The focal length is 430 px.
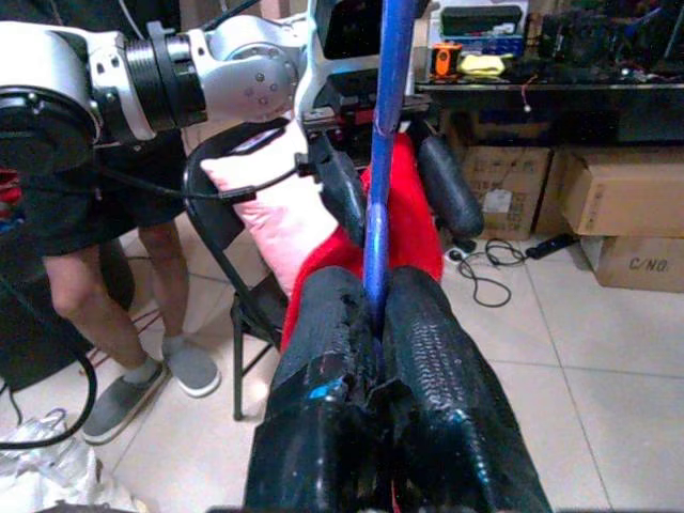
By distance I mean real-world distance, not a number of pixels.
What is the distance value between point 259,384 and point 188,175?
24.06 inches

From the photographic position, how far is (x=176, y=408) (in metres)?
1.110

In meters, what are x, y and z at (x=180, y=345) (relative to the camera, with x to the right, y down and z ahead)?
(-0.456, 0.270, 1.208)

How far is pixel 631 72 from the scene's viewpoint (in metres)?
1.118

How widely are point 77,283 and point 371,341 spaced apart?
103.7 centimetres

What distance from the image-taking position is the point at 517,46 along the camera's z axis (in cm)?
134.5

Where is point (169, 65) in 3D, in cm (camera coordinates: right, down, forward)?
(-10.9, -11.7, 27.2)

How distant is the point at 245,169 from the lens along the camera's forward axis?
81.3 cm

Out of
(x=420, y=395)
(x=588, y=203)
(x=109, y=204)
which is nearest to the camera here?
(x=420, y=395)

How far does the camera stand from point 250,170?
0.812 metres

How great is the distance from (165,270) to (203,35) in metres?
0.918

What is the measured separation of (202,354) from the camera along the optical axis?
1.195m

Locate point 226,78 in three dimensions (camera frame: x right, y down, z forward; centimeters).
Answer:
(-7.5, -11.2, 27.9)

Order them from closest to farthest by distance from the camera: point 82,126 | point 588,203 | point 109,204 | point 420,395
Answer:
point 420,395
point 82,126
point 109,204
point 588,203

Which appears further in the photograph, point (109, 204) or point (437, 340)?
point (109, 204)

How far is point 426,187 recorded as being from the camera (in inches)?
8.06

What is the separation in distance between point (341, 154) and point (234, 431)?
1.009 m

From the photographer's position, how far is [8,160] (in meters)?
0.255

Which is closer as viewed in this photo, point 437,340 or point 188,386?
point 437,340

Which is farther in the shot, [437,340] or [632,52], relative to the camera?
[632,52]

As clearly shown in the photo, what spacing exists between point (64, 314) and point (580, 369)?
1.234 metres

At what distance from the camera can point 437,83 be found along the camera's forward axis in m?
1.136

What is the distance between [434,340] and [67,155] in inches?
11.03
